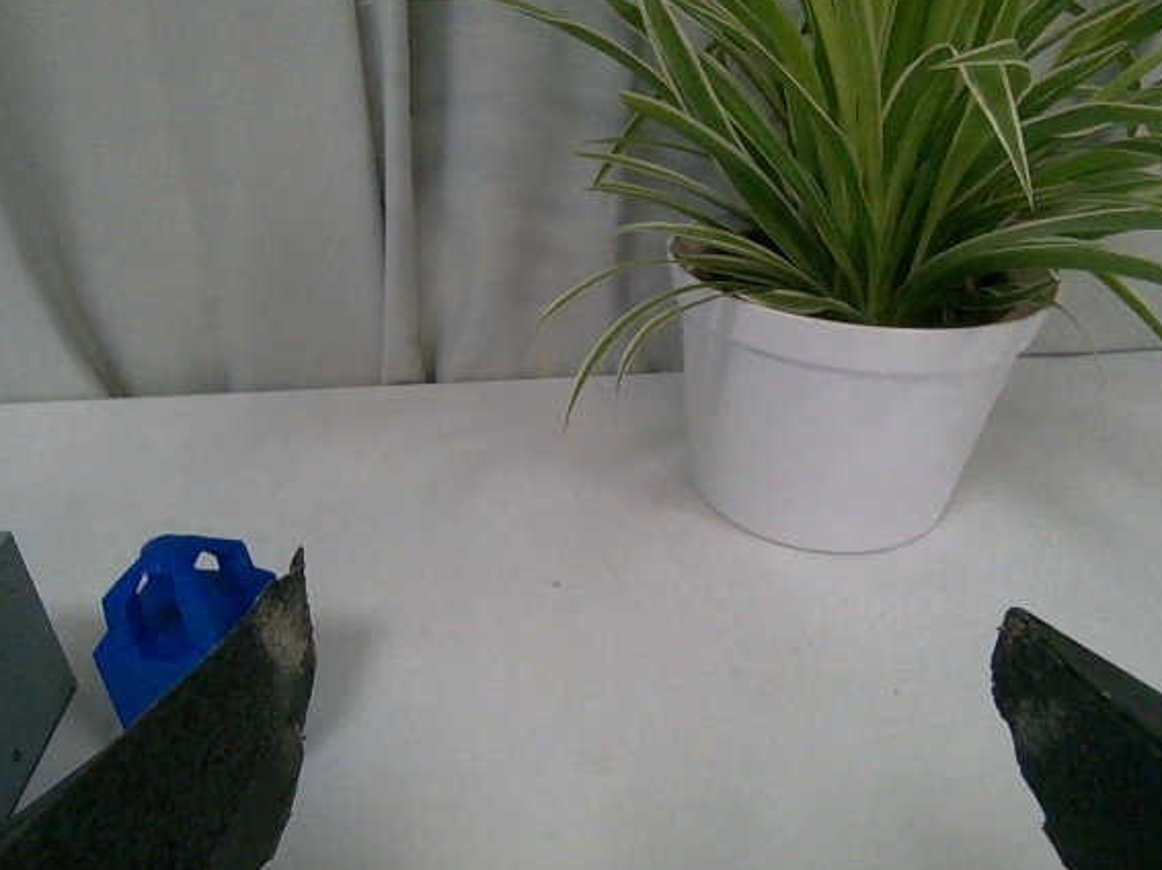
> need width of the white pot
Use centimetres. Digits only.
14.0
